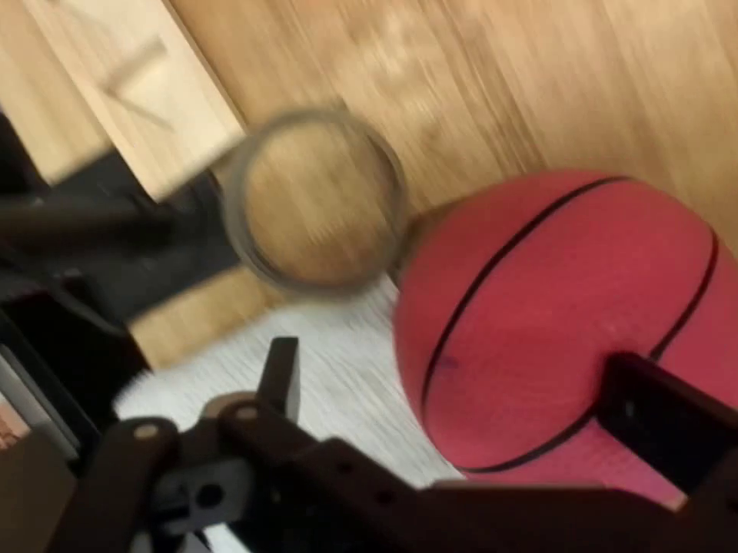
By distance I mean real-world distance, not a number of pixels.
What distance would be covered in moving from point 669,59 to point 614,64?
22 mm

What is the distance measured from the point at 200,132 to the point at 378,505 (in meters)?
0.198

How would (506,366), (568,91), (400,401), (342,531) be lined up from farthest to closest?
1. (400,401)
2. (568,91)
3. (506,366)
4. (342,531)

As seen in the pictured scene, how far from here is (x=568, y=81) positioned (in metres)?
0.244

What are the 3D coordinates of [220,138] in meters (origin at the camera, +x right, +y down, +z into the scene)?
(-0.064, -0.059, 0.239)

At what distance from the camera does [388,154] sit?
25.4cm

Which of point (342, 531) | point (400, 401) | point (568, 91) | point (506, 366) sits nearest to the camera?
point (342, 531)

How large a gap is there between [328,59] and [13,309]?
65.2 cm

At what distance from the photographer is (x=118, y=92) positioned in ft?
0.791

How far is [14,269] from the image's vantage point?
6.32 inches

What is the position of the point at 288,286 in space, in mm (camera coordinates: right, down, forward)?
(-37, 5, 259)

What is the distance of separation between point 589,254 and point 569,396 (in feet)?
0.125

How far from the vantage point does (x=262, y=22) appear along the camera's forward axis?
250mm

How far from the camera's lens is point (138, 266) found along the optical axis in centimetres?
26.8

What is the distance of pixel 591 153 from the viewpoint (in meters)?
0.249

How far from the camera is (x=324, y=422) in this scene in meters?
0.276

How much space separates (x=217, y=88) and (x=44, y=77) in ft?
0.313

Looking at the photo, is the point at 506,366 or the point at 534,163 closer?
the point at 506,366

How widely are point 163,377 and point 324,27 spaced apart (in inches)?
7.35

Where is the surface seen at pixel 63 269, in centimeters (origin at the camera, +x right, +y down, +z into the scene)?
(-10.6, -0.2, 19.1)

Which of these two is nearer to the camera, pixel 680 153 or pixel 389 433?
pixel 680 153

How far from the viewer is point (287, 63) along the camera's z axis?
0.253 meters

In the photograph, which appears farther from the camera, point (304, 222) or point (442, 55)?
point (304, 222)
